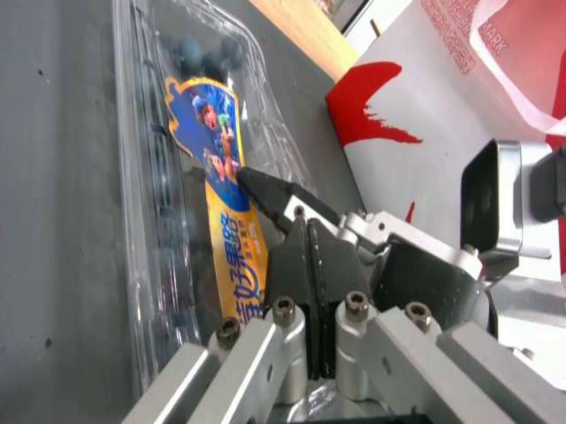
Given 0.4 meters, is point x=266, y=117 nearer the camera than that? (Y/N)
Y
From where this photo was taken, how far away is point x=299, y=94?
0.342 meters
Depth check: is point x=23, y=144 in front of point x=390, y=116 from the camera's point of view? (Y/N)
Y
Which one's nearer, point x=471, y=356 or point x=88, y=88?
point x=471, y=356
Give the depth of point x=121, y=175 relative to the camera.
0.139 meters
